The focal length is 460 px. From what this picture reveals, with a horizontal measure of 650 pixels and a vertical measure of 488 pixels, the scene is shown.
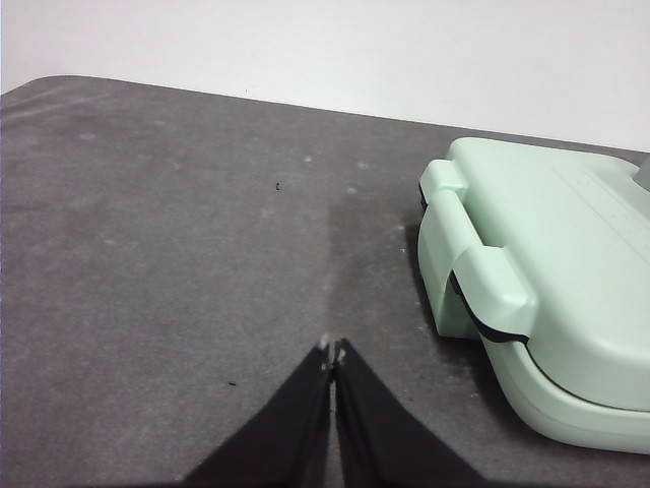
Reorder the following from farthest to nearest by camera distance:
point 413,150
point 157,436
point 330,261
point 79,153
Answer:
point 413,150
point 79,153
point 330,261
point 157,436

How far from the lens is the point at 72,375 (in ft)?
0.806

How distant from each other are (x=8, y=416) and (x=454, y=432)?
0.732 feet

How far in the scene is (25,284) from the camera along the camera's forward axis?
298mm

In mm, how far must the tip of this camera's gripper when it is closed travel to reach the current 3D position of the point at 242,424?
136

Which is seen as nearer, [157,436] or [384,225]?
[157,436]

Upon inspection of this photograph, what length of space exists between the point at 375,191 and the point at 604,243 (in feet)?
0.840

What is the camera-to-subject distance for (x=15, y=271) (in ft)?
1.006

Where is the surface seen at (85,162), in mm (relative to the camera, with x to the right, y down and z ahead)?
(-240, -80, 452)

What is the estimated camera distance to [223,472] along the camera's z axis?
2.70 inches

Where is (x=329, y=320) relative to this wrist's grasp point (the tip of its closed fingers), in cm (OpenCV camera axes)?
(-0.3, 2.2, 18.5)

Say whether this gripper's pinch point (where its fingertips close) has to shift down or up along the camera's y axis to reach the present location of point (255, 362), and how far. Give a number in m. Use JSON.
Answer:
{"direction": "down", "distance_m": 0.039}

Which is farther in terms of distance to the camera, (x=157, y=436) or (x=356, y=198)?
(x=356, y=198)

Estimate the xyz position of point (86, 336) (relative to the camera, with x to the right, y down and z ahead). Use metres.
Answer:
(-0.143, 0.053, 0.269)

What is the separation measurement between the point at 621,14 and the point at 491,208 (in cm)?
53.6

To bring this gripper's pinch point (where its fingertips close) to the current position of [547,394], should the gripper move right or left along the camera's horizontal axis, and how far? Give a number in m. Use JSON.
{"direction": "right", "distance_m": 0.101}

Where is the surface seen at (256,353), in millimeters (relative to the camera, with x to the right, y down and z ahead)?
(-46, 65, 276)

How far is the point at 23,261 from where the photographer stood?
1.039 feet

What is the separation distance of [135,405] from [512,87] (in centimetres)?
66.0

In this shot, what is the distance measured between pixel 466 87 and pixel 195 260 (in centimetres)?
51.7

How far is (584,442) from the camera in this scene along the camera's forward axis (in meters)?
0.234

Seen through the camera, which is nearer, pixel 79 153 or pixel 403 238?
pixel 403 238

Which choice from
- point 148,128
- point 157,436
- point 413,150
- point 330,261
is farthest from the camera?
point 413,150

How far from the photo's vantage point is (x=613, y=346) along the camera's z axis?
19.6 cm

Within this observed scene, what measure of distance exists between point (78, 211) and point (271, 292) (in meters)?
0.181

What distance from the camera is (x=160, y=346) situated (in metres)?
0.271

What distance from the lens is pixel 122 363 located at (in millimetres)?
257
